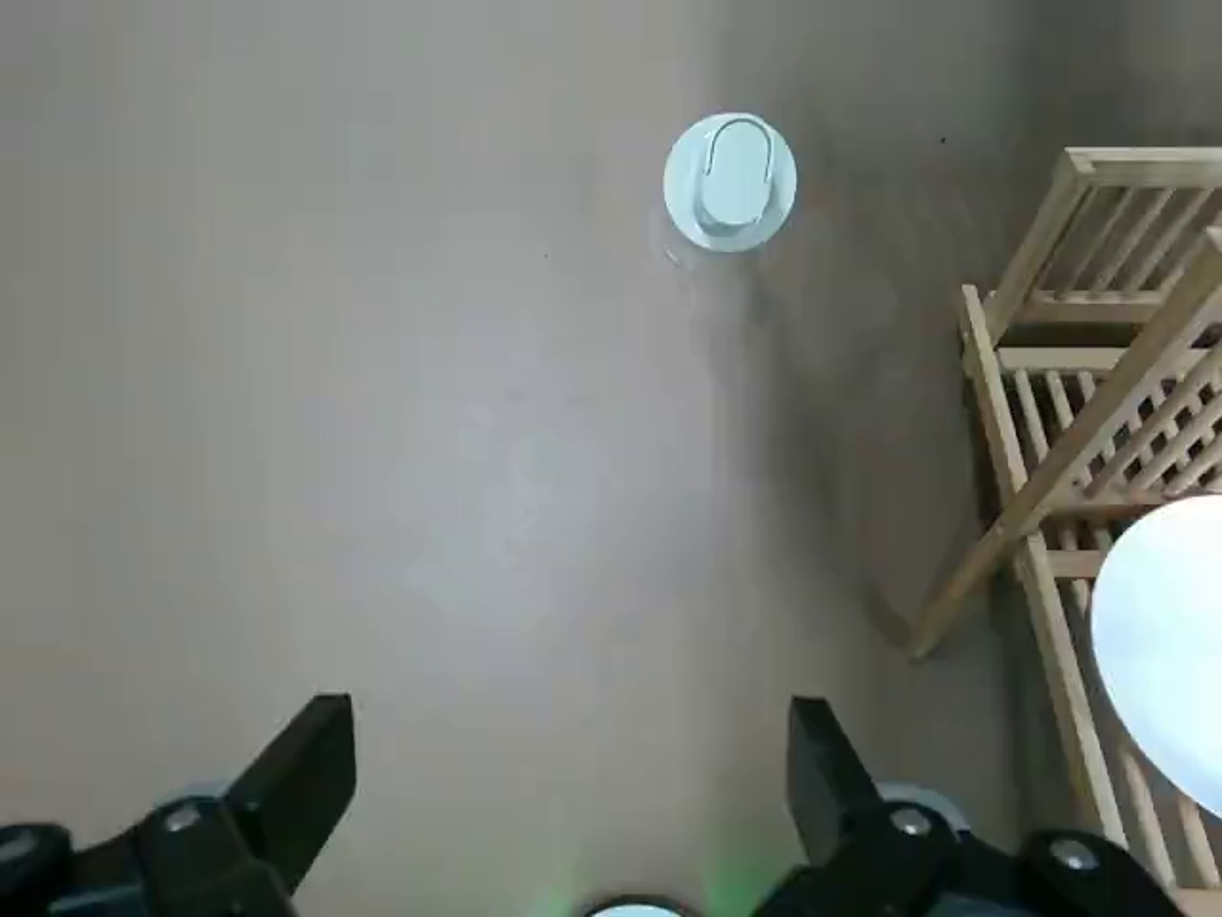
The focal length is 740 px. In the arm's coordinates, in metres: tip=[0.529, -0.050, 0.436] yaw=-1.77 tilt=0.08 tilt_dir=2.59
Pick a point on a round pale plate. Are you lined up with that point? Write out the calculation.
Round pale plate: at (1156, 606)
Spot straight below the gripper: (627, 422)
Gap right in the image ≈ 0.307 m
Gap up in the image ≈ -0.084 m
Image right, in the arm's axes = (cos(yaw), sin(yaw)) = (cos(-1.77), sin(-1.77)) = (-0.198, -0.980)
Image up, in the arm's axes = (-sin(yaw), cos(yaw)) = (0.980, -0.198)
Move = gap right × image right + gap up × image up = 0.307 × (-0.198, -0.980) + (-0.084) × (0.980, -0.198) = (-0.143, -0.284) m
Target = tip + move = (0.529, -0.050) + (-0.143, -0.284) = (0.386, -0.334) m
Distance to move = √((-0.143)² + (-0.284)²) = 0.318 m
Lined up (within 0.02 m)? 0.318 ≥ 0.02, so no
